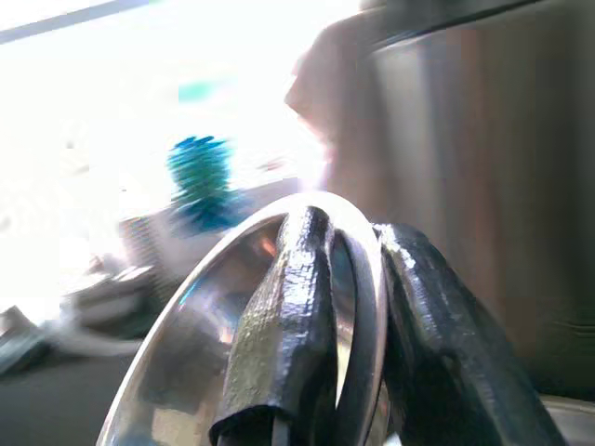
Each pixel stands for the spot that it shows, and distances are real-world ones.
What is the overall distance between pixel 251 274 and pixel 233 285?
0.012 metres

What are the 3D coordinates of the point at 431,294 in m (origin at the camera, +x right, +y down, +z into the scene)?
(0.022, 0.012, 0.062)

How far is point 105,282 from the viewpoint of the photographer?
43.7 centimetres

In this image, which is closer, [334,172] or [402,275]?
[402,275]

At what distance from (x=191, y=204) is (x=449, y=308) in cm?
28.5

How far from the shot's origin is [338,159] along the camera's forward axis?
31.5cm

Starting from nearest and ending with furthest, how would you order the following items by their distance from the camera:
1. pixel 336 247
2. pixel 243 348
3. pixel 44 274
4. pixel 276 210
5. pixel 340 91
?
pixel 243 348 → pixel 336 247 → pixel 276 210 → pixel 340 91 → pixel 44 274

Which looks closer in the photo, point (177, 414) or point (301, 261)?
point (301, 261)

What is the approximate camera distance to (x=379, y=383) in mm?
61

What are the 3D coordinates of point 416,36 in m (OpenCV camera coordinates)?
(0.064, -0.101, 0.206)

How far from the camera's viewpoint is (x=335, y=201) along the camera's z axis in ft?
0.355

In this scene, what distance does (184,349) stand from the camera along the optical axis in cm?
16.1

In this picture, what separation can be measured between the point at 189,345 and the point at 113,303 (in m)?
0.365

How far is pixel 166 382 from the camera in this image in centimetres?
15.6

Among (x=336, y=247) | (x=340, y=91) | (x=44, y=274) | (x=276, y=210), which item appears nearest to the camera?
(x=336, y=247)

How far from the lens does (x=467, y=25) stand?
190mm

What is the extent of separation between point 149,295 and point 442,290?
1.570 feet

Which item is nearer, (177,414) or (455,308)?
(455,308)

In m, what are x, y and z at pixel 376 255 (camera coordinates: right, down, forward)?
(0.016, 0.008, 0.077)

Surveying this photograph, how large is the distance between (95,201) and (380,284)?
446 millimetres

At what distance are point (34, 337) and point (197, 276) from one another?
0.435 meters

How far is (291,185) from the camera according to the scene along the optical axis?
0.456m

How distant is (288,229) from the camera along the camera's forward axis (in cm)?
8.7
